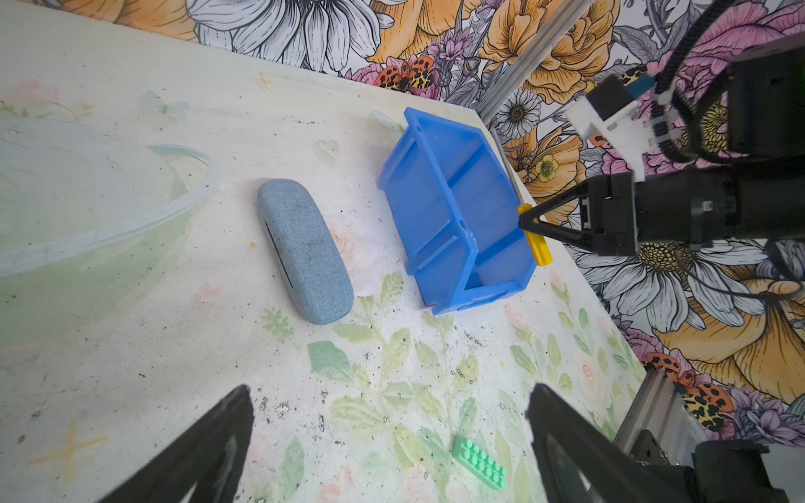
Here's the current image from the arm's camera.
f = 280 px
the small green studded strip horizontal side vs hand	Right.
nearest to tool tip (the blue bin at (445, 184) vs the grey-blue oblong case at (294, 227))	The grey-blue oblong case.
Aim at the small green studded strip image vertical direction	Down.
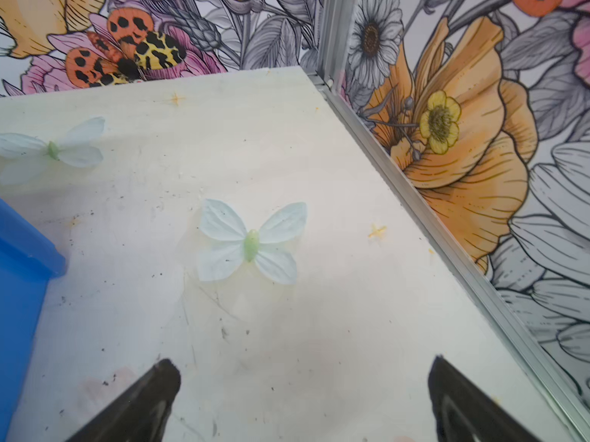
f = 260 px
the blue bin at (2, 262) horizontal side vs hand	Left.
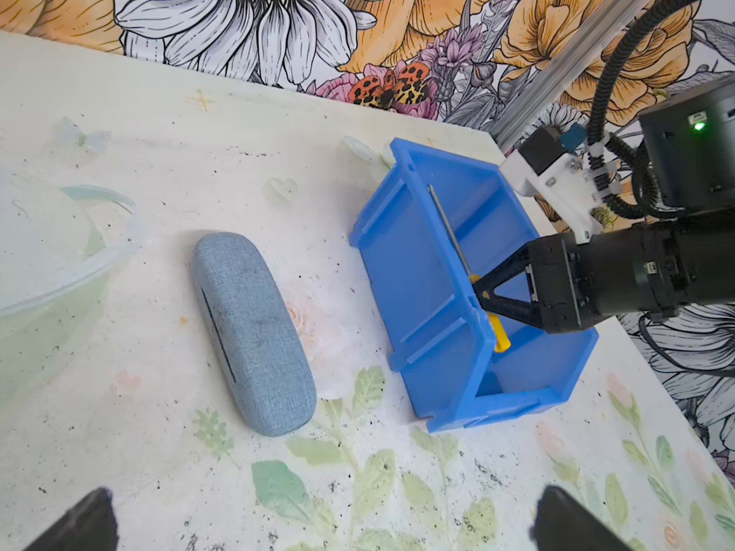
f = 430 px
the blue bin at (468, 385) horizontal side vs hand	Right.
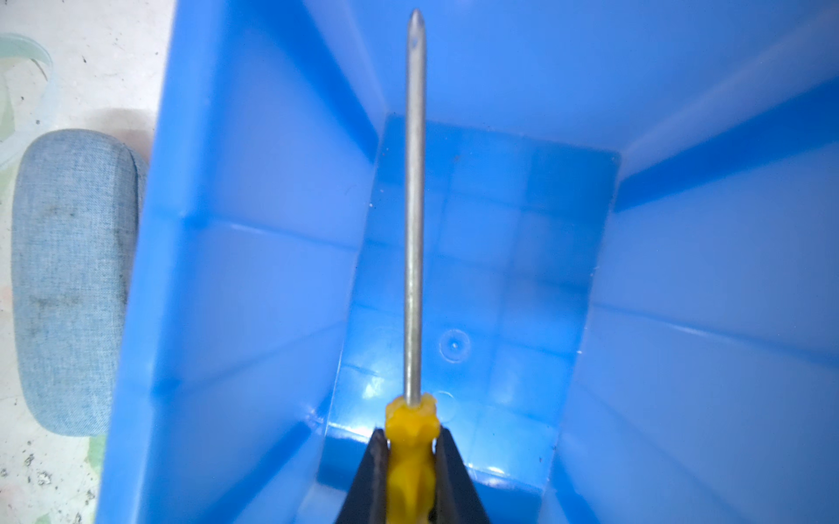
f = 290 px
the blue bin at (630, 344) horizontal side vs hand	Right.
